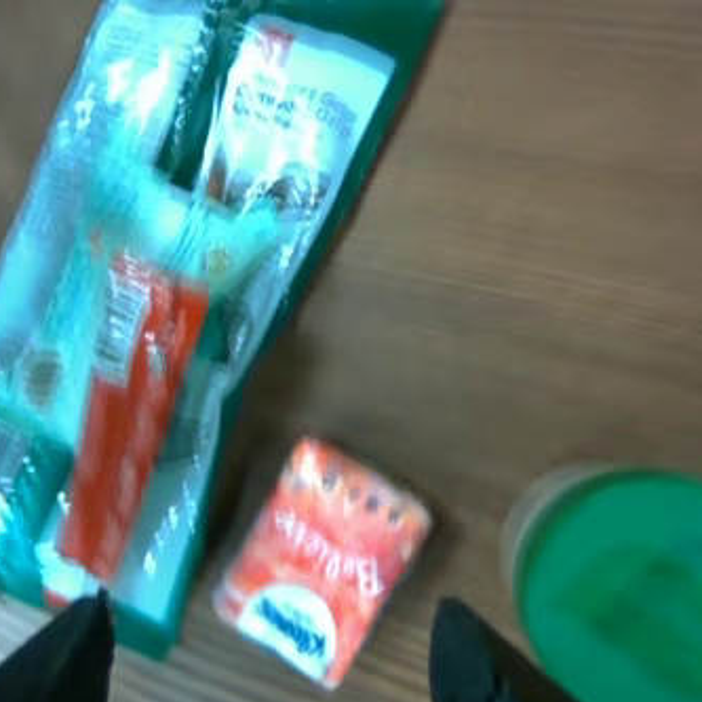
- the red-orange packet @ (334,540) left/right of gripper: right
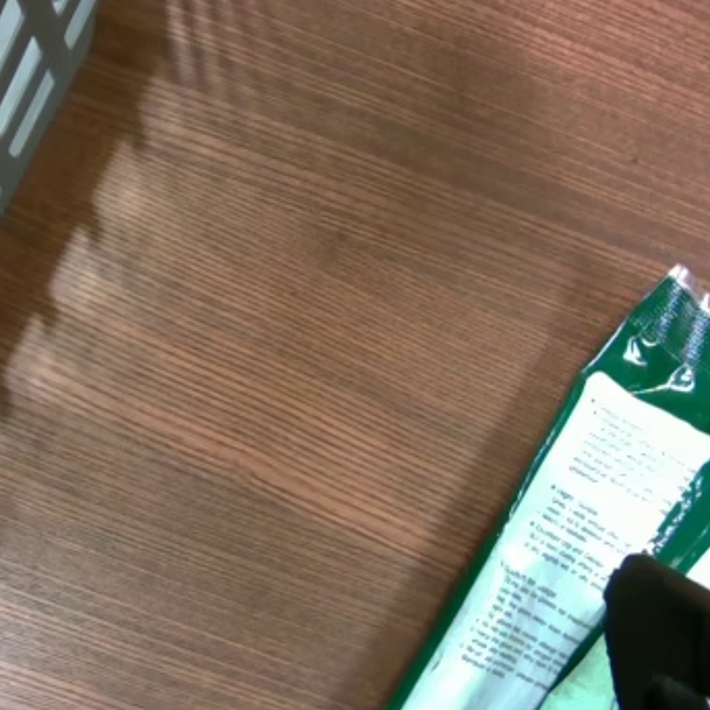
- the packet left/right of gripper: right
